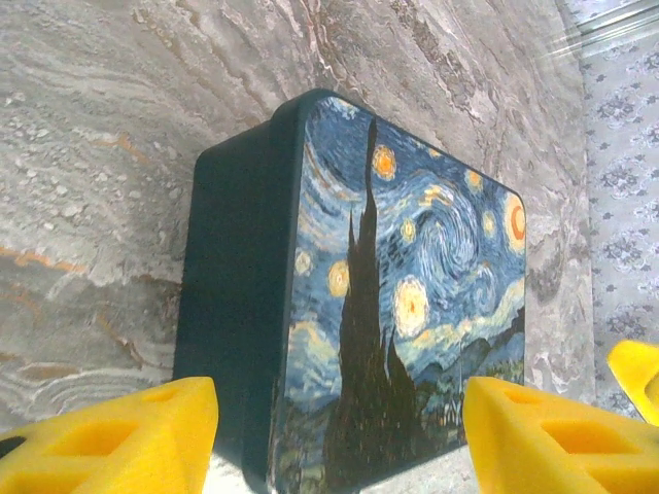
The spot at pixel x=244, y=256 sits 13 cm from the camera.
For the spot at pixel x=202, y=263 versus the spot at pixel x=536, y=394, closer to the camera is the spot at pixel x=536, y=394.
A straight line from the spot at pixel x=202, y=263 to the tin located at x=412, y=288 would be 8 cm long.
